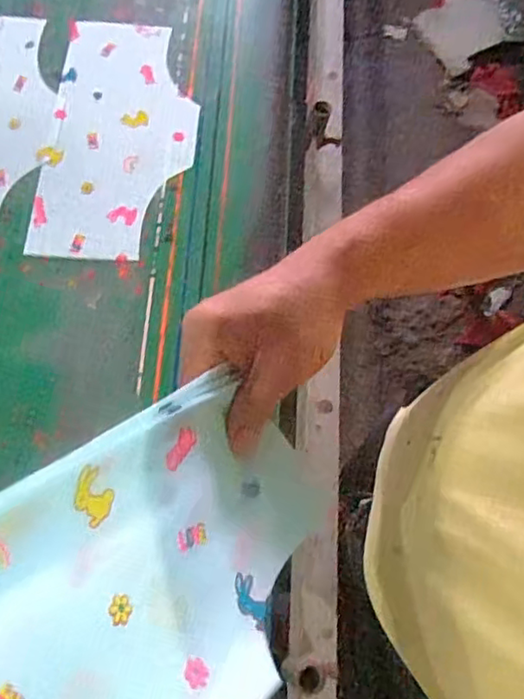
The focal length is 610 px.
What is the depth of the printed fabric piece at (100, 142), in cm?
66.0
